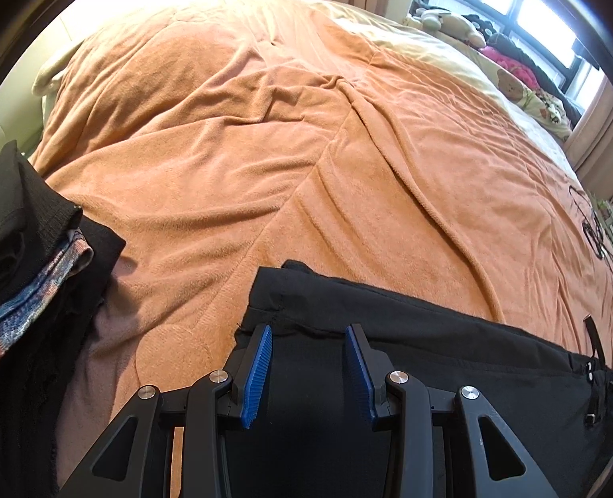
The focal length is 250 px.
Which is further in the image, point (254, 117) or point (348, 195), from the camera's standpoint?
point (254, 117)

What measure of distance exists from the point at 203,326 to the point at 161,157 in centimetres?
17.9

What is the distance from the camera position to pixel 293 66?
0.285 m

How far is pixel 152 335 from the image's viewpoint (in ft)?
0.413

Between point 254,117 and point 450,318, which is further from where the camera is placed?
point 254,117

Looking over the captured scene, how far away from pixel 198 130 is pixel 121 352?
21.7 cm

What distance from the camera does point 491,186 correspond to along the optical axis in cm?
25.0

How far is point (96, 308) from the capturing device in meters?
0.123

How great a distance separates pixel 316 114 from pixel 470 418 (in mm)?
304

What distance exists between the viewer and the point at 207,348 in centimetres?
12.9

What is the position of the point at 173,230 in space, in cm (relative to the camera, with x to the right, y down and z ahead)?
(-9.7, -1.5, 16.2)

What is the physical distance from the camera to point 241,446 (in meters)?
0.100

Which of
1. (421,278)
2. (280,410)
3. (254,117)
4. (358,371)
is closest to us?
(358,371)

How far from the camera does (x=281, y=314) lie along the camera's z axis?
141 millimetres

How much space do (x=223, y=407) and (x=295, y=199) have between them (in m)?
0.164

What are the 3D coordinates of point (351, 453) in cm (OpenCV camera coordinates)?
(2.6, 11.5, 10.2)

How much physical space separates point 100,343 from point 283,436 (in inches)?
5.20

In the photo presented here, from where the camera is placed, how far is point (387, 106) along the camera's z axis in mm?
271

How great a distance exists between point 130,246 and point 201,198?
7.0cm

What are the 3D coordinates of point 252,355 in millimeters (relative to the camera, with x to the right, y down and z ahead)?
(-21, 41, 88)

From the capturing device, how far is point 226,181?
200mm

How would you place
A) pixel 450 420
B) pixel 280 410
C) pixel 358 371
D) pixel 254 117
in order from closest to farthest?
pixel 450 420 < pixel 358 371 < pixel 280 410 < pixel 254 117

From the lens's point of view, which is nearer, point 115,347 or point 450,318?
point 115,347
